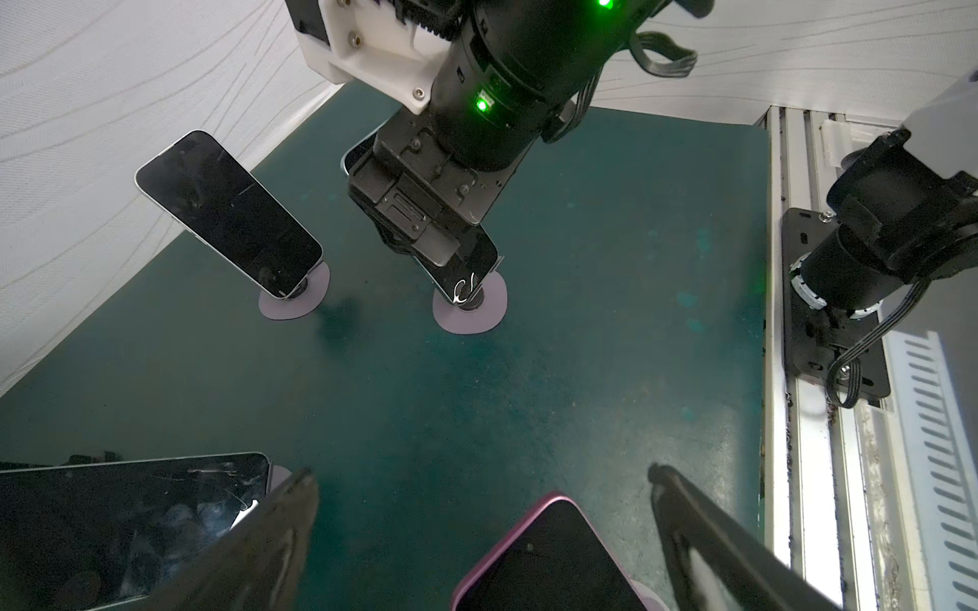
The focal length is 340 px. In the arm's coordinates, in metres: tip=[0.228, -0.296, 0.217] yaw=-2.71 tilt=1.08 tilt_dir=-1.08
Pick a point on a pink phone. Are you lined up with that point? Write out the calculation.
Pink phone: pixel (546, 561)
Spot straight below the gripper: (509, 530)
Gap right in the picture ~ 0.020 m
Gap up in the picture ~ -0.016 m
Picture right, in the arm's axes = (cos(yaw), sin(yaw)) = (cos(-2.71), sin(-2.71)) = (-0.908, -0.418)
Picture up, in the arm's axes = (-sin(yaw), cos(yaw)) = (0.418, -0.908)
Move = gap right * picture right + gap up * picture up = 0.020 * (-0.908, -0.418) + (-0.016) * (0.418, -0.908) = (-0.025, 0.006) m
Target = tip + move = (0.228, -0.296) + (-0.025, 0.006) = (0.203, -0.290) m
Distance to move = sqrt((-0.025)**2 + 0.006**2) = 0.026 m
Lined up (within 0.02 m)? 0.026 >= 0.02, so no
